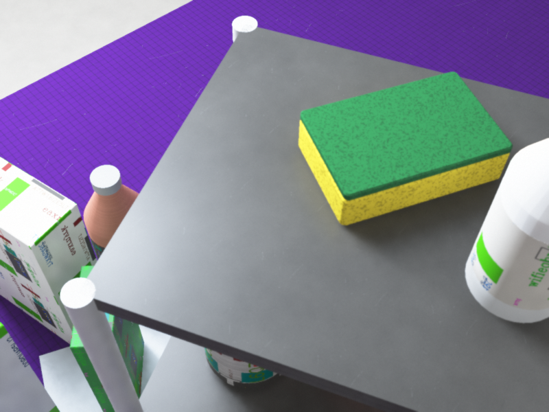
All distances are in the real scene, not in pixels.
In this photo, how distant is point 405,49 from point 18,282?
715 millimetres

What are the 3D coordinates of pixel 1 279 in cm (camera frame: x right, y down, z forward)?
(-31.1, 8.3, 78.0)

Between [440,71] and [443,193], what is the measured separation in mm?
721

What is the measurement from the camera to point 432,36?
1.15m

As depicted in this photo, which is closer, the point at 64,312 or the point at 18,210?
the point at 18,210

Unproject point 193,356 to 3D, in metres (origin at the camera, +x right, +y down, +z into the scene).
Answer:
(-0.068, 0.126, 0.576)

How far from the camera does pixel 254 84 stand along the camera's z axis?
1.623 ft

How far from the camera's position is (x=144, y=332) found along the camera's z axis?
0.82 metres

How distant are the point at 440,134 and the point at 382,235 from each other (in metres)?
0.07

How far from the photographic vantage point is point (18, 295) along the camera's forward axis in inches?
31.07

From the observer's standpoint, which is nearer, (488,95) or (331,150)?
(331,150)

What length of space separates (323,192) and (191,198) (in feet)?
0.27

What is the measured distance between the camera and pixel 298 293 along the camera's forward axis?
39.1 cm

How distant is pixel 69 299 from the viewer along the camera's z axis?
387 mm

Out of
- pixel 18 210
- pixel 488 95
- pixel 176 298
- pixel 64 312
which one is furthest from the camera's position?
pixel 64 312

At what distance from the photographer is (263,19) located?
46.24 inches

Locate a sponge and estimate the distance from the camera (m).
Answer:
[401,146], 0.417 m

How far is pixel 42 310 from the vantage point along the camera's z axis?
76.8 centimetres
